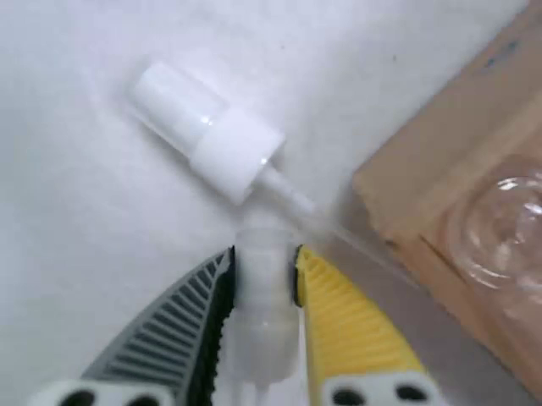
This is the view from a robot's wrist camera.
Weighing the spot at (182, 297) against the spot at (58, 128) for camera distance, the nearer is the spot at (182, 297).
The spot at (154, 181) has a depth from the camera of 15.0 cm.
Along the camera's viewing axis, the spot at (35, 68) is 14.5 cm out.
The distance between the lens and the spot at (211, 314) is 10.2 cm.
Ranking the spot at (85, 60) and the spot at (334, 327) by depth, the farther comes out as the spot at (85, 60).
